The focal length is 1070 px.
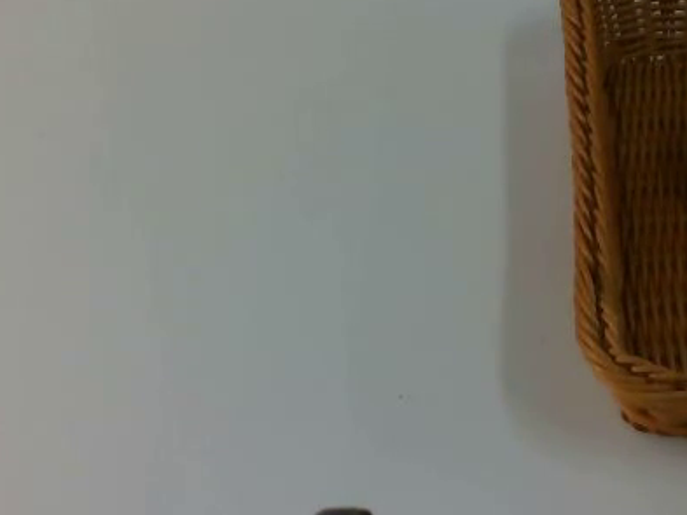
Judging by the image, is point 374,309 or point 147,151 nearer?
point 374,309

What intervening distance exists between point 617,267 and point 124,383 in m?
0.23

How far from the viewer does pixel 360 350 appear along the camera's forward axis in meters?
0.49

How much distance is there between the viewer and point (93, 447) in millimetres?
457

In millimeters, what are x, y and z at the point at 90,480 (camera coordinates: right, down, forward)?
(-104, 92, 447)

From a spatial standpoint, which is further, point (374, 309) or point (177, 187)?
point (177, 187)

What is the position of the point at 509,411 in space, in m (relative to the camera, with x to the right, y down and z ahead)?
(0.072, 0.067, 0.461)

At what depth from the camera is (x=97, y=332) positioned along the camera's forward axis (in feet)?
1.64

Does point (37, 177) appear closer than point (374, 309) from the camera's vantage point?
No

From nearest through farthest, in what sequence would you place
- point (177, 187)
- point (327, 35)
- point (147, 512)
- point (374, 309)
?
point (147, 512) < point (374, 309) < point (177, 187) < point (327, 35)

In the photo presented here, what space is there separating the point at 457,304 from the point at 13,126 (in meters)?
0.27

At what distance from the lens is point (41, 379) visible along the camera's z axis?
1.581ft

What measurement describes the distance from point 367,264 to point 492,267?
0.06 meters

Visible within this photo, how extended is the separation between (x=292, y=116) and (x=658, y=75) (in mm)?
201

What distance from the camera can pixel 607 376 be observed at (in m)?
0.40

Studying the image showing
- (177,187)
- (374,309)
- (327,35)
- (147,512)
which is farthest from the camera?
(327,35)

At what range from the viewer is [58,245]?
53.5cm

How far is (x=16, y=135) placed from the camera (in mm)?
590

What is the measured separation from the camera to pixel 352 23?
0.65 meters

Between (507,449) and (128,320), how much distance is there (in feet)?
0.61

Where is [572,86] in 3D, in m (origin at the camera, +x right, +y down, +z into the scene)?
(0.108, -0.081, 0.502)

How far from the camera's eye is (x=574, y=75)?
50.6 centimetres

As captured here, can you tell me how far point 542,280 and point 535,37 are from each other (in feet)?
0.62
